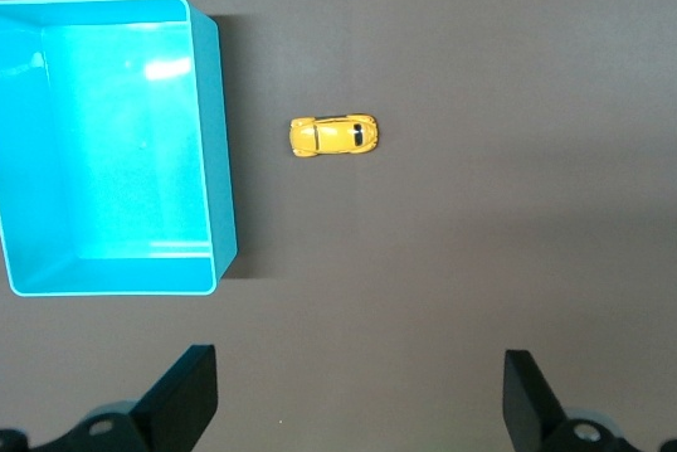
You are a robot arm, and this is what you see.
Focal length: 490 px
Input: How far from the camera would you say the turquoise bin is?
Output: About 619 millimeters
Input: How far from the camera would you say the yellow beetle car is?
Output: About 574 millimeters
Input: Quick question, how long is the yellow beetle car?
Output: About 106 millimeters
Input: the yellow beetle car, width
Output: About 44 millimeters
